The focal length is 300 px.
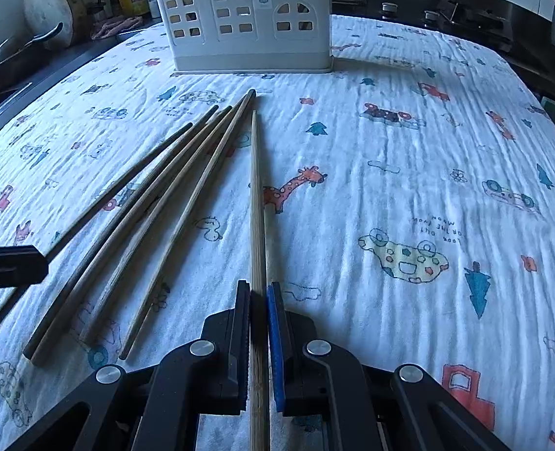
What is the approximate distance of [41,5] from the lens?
1.822 feet

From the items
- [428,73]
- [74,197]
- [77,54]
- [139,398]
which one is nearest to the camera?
[139,398]

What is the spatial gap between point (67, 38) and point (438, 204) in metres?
1.100

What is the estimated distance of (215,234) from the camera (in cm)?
16.3

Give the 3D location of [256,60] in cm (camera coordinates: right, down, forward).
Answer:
(-2.1, -17.9, 29.1)

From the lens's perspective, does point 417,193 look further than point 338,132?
No

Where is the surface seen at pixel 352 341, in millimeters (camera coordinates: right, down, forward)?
(34, 51, 123)

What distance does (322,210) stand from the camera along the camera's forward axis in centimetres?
17.1

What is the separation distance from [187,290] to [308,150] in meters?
0.125

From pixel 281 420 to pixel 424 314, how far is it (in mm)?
80

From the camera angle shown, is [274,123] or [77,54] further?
[77,54]

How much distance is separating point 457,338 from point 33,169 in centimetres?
36.5

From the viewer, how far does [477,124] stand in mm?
228

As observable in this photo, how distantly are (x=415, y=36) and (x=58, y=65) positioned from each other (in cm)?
87.2

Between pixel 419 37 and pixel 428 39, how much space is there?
0.060 feet

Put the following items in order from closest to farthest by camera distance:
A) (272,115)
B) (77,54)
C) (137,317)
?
(137,317)
(272,115)
(77,54)

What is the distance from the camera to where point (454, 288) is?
134mm

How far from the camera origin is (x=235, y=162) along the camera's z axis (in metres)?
0.201

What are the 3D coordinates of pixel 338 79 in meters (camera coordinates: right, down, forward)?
(0.064, -0.148, 0.278)

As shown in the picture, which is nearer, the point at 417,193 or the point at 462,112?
the point at 417,193

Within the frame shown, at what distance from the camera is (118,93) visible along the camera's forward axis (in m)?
0.311

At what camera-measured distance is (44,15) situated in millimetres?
594

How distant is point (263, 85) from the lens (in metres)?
0.277
